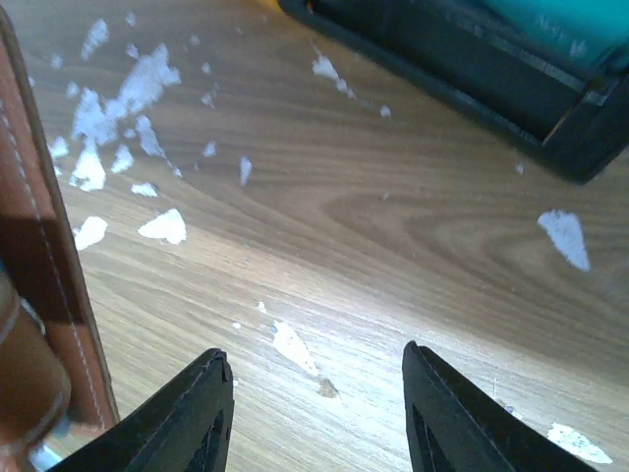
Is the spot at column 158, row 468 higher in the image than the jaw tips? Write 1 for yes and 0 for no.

0

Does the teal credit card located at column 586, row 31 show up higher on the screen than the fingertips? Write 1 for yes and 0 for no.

1

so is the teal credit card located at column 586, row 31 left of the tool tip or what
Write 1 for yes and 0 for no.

0

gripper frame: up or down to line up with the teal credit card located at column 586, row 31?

up

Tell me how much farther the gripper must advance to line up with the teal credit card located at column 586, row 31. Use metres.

0.060 metres

